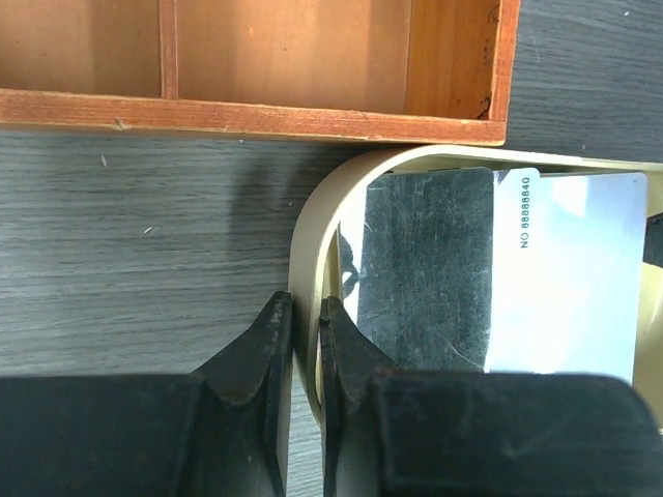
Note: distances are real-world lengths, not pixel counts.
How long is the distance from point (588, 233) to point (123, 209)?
0.486ft

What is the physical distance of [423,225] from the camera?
0.495 ft

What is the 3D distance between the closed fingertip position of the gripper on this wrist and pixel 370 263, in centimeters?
2.8

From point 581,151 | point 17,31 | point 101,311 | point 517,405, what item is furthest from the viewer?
point 581,151

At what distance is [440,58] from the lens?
14.0 cm

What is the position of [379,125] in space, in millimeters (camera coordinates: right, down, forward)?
(12, -30, 111)

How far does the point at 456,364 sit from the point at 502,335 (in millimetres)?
18

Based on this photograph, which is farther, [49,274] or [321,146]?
[321,146]

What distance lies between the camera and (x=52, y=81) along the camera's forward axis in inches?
4.80

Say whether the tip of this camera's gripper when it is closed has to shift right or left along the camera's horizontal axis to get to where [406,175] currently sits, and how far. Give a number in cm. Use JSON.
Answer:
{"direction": "right", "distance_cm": 3.4}

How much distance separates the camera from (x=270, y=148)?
15.0cm

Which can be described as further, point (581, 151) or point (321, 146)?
point (581, 151)

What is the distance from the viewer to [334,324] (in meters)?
0.110

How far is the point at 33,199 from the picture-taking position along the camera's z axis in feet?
0.417

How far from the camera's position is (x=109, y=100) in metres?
0.088

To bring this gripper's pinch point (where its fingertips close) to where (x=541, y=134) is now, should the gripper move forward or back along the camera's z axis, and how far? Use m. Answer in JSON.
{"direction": "forward", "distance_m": 0.040}

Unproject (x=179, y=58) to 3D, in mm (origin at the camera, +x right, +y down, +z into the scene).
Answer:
(-46, -57, 133)

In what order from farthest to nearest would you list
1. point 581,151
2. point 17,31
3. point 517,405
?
point 581,151 → point 17,31 → point 517,405

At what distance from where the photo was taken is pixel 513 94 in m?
0.181

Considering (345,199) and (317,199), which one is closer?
(345,199)

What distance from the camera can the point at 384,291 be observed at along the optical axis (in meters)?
0.160

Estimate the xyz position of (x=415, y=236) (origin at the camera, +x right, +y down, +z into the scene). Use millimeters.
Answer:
(28, -4, 153)

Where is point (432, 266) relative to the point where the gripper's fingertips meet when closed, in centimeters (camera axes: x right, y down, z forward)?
(4.3, -1.3, 0.1)

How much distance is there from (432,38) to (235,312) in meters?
0.112

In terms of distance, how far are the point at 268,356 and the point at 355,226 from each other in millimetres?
74

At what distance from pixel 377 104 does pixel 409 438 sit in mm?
142

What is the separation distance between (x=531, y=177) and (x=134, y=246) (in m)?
0.125
